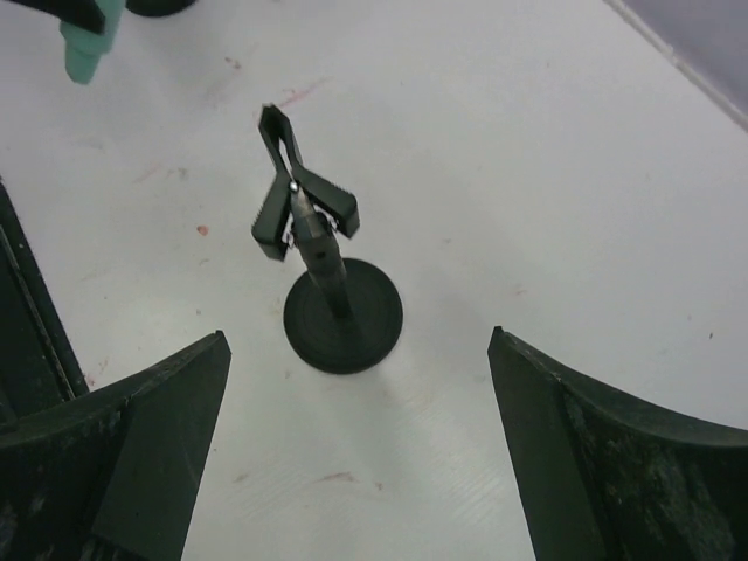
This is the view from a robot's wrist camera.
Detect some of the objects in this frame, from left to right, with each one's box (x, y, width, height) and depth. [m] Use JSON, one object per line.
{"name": "black wine bottle stopper stand", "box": [252, 105, 151, 269], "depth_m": 0.413}
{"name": "black round base", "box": [284, 258, 119, 116], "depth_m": 0.415}

